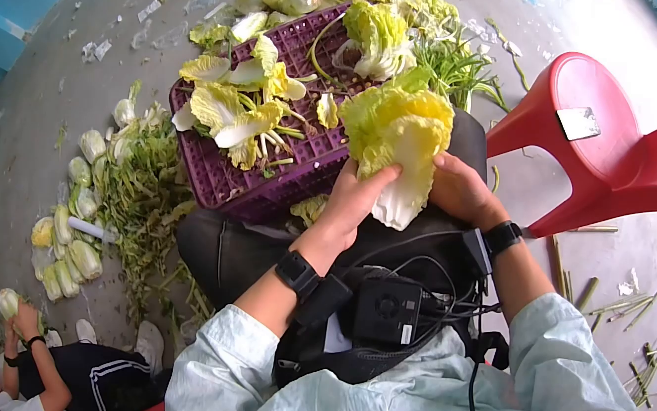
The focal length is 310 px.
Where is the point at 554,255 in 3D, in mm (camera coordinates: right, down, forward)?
(803, 151, 861)

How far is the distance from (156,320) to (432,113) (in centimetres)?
121.2

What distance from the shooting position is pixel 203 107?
64.5 centimetres

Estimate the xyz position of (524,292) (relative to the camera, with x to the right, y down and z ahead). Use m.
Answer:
(0.262, 0.109, 0.335)

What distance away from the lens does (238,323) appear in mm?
323

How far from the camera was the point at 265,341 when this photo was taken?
13.07 inches

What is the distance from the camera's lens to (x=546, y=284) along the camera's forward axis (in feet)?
1.098

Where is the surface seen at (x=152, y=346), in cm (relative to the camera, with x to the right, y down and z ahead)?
(-70.3, 53.2, 96.3)

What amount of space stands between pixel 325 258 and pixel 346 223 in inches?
2.00

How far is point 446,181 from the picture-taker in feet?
1.416

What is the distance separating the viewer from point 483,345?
1.255 ft

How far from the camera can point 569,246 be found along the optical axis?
0.857 meters

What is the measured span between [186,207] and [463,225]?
930 millimetres

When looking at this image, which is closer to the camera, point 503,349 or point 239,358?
point 239,358

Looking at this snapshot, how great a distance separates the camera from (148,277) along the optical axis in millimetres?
1071

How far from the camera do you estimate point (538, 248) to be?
0.900 meters

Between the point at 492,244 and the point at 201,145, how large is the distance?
2.136 ft

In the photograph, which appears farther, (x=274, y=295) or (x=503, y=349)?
(x=503, y=349)

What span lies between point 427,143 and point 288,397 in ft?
1.122

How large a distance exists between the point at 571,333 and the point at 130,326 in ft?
4.770
